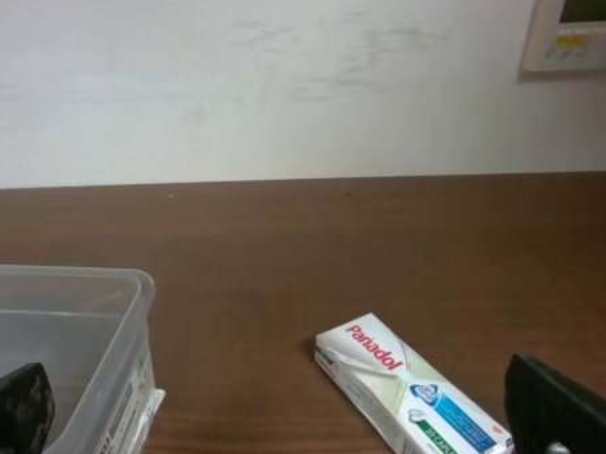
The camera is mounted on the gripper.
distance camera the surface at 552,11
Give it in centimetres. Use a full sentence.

In this image, the depth of the surface at 552,11 is roughly 54.1 centimetres.

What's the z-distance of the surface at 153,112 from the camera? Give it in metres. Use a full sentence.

The camera sees the surface at 153,112 at a depth of 0.566 metres.

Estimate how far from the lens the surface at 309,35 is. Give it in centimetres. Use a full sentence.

The distance between the lens and the surface at 309,35 is 53.6 centimetres.

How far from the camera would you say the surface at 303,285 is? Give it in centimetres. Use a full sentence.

The distance between the lens and the surface at 303,285 is 41.1 centimetres.

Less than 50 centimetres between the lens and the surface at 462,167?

No

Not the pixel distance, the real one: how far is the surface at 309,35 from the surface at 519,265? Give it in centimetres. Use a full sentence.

distance from the surface at 309,35 to the surface at 519,265 is roughly 35.1 centimetres

